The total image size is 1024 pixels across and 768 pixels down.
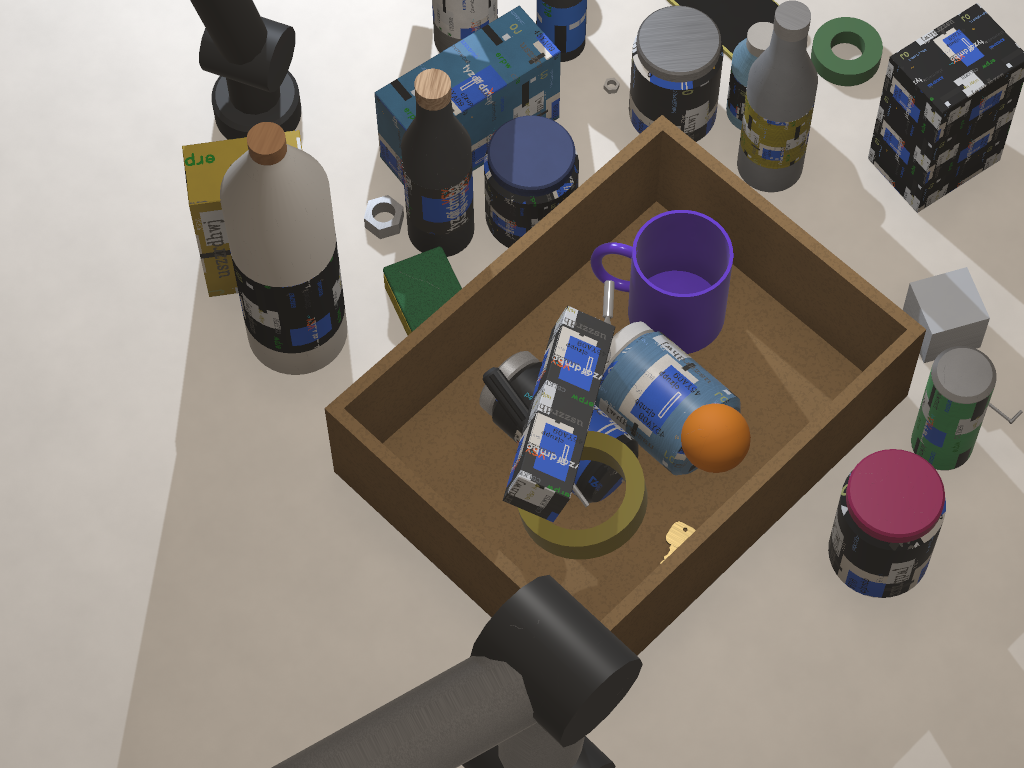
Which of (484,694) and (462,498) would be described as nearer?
(484,694)

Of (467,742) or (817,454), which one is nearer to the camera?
(467,742)

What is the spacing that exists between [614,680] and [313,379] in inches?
24.49

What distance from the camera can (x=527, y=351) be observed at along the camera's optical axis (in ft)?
7.270

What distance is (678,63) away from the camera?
2273 mm

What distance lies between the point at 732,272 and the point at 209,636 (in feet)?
1.849

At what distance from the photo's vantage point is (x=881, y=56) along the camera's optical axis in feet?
7.881

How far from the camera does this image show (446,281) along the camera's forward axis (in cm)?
227.1

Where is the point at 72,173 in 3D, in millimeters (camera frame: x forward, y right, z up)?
(2364, -399, 191)

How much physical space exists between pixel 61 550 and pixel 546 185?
20.26 inches

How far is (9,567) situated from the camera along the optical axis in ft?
7.169

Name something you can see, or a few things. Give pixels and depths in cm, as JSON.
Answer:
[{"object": "box", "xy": [947, 107], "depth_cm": 219.7}]

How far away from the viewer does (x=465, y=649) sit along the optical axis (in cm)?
214.9

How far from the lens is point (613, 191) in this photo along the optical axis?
2249 millimetres

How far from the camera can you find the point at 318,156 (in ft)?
7.780

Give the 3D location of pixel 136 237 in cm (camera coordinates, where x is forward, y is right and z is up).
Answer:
(233.3, -33.7, 13.1)

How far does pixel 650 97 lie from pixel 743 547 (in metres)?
0.420

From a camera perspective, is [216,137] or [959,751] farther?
[216,137]
